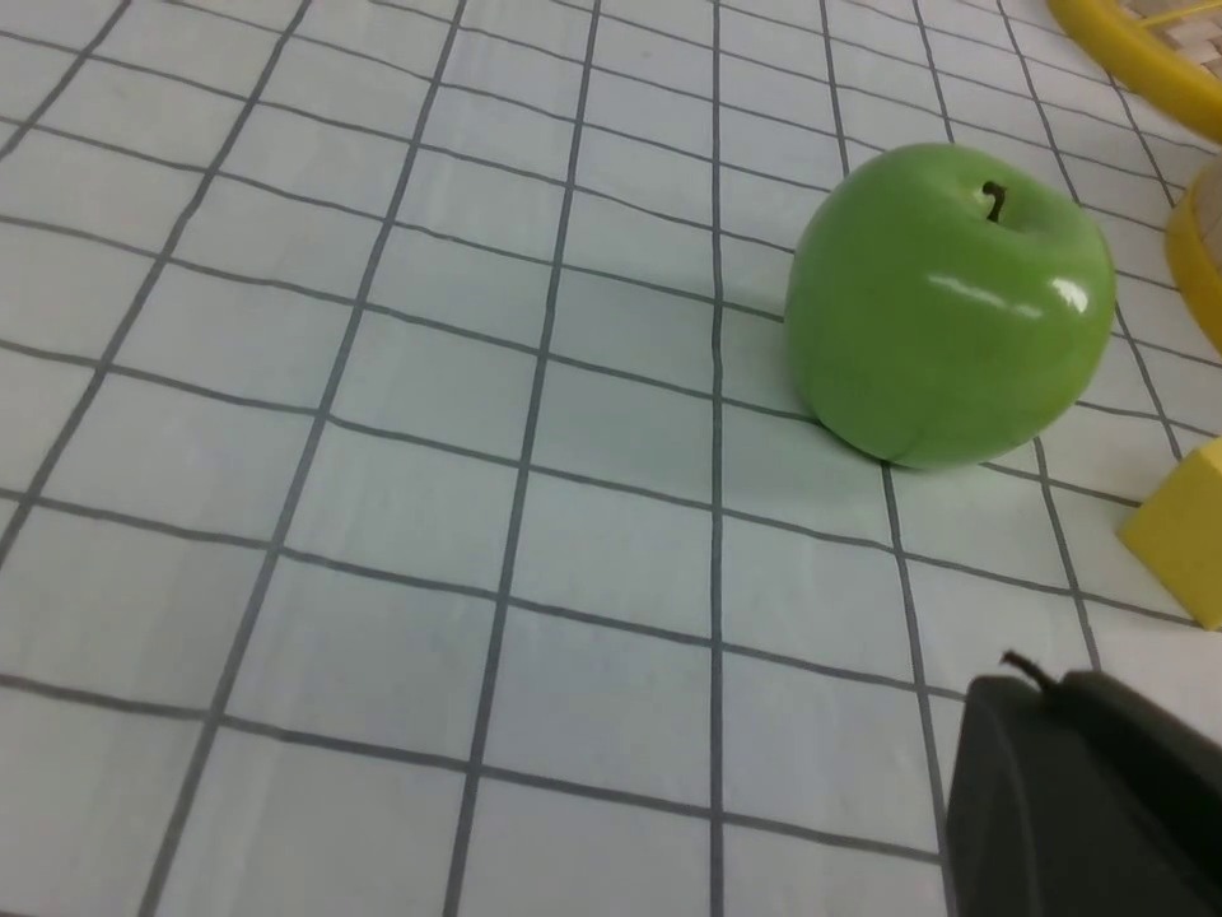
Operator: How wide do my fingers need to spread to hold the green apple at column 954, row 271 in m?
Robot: Roughly 0.077 metres.
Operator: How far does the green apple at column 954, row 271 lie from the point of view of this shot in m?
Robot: Roughly 0.263 metres.
